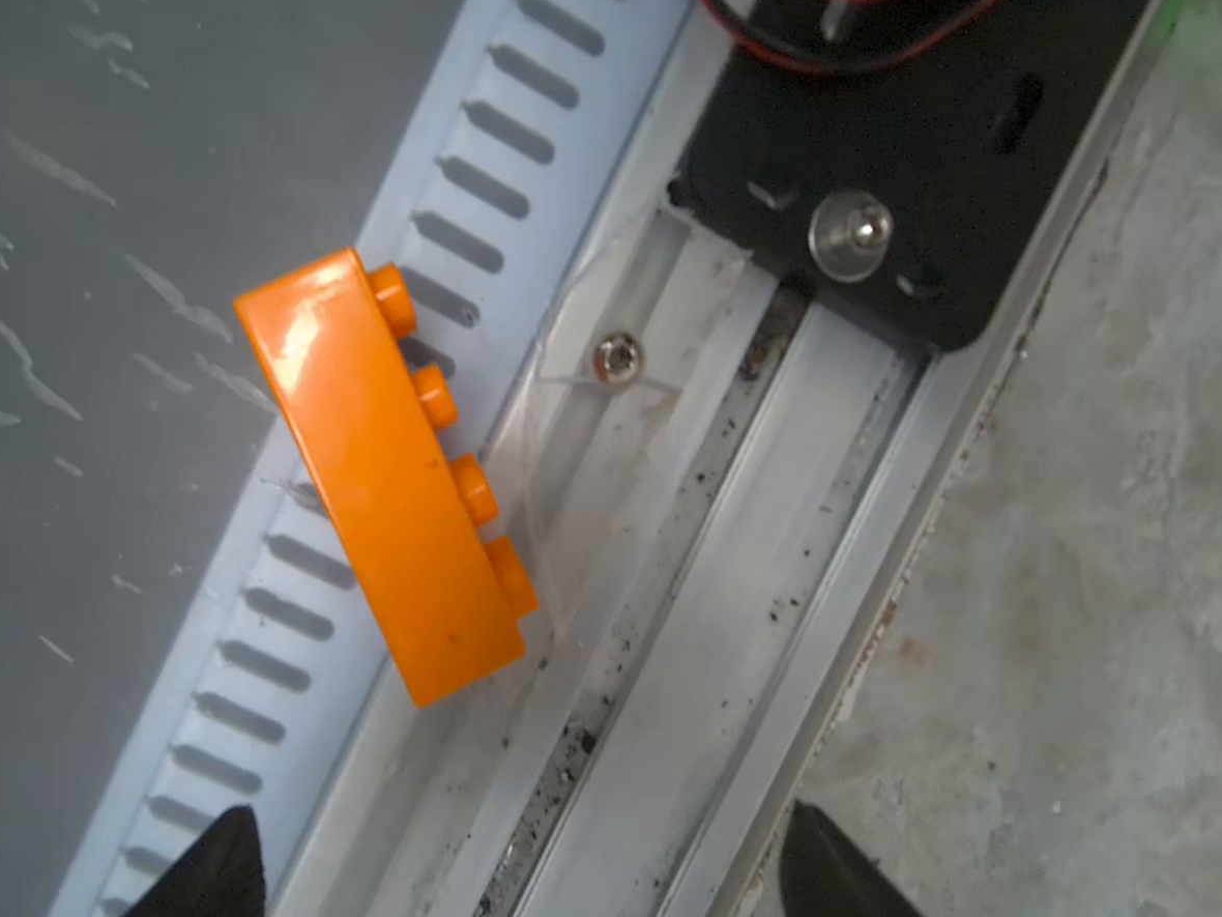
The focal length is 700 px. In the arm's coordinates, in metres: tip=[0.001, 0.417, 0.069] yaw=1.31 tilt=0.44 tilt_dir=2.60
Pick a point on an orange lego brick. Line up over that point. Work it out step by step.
Orange lego brick: at (411, 504)
Going straight down, the gripper lands at: (483, 684)
Offset right in the picture ≈ -0.014 m
Offset up in the picture ≈ 0.041 m
Picture right, in the arm's axes = (cos(yaw), sin(yaw)) = (cos(1.31), sin(1.31)) = (0.258, 0.966)
Picture up, in the arm's axes = (-sin(yaw), cos(yaw)) = (-0.966, 0.258)
Move = offset right * picture right + offset up * picture up = -0.014 * (0.258, 0.966) + 0.041 * (-0.966, 0.258) = (-0.043, -0.003) m
Goal = tip + move = (0.001, 0.417) + (-0.043, -0.003) = (-0.042, 0.414) m
Distance to move = sqrt((-0.043)^2 + (-0.003)^2) = 0.043 m
Lined up before the move (within 0.02 m)? 0.043 >= 0.02, so no
